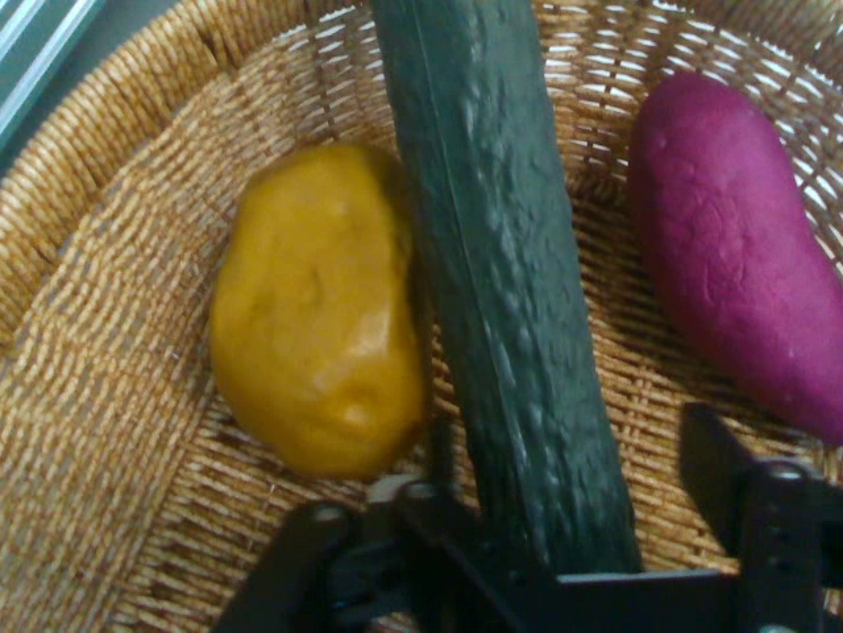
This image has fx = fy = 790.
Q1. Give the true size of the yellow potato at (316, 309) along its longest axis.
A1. 88 millimeters

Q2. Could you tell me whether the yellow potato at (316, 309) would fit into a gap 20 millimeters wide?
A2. No

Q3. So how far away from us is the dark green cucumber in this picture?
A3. 176 millimeters

